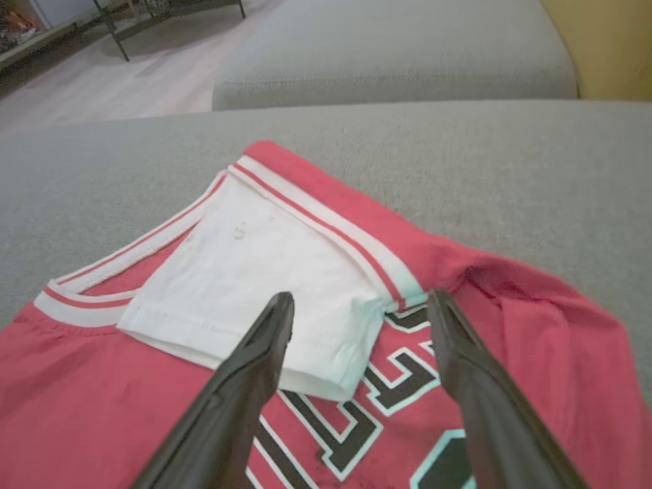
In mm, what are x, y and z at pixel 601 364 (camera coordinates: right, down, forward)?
(106, 46, 120)

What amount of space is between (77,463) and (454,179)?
0.248 m

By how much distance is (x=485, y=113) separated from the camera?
27.7 centimetres

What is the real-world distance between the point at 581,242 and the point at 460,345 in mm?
141

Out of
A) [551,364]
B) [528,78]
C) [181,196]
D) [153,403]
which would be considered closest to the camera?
[551,364]

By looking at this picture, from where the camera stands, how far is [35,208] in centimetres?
29.2

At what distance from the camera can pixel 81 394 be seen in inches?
6.52

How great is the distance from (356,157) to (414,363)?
16.6 cm

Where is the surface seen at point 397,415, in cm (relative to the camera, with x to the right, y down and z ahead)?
(2.8, 6.8, 13.1)

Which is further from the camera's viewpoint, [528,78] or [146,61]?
[146,61]

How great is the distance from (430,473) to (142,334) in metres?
0.149

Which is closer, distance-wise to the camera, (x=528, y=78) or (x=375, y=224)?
(x=375, y=224)

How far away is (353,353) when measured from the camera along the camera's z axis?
140 millimetres

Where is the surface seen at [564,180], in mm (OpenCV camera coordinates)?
(154, -41, 205)

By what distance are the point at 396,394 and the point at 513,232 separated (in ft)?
0.374

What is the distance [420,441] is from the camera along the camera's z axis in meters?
0.123

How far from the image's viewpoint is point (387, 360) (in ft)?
0.475

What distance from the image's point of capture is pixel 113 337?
0.184 meters

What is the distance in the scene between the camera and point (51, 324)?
19.7 centimetres

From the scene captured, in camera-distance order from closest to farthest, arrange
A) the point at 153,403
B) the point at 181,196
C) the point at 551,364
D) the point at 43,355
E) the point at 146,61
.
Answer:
1. the point at 551,364
2. the point at 153,403
3. the point at 43,355
4. the point at 181,196
5. the point at 146,61

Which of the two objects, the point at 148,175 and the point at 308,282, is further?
the point at 148,175

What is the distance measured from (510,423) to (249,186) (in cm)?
20.6

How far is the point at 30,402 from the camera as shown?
16.7 cm
